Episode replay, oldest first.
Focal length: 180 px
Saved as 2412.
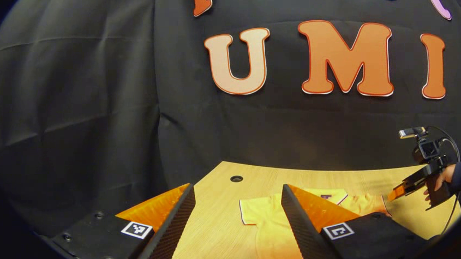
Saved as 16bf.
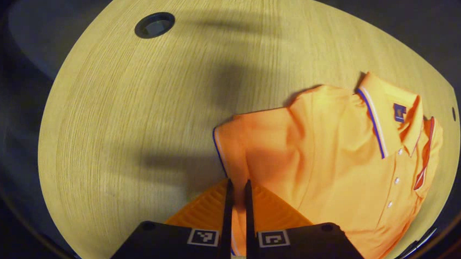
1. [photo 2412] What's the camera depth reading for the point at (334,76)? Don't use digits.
Fifty-two centimetres.
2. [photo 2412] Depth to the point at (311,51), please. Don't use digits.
Fifty-three centimetres.
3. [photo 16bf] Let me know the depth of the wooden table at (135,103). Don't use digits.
Fifteen centimetres.
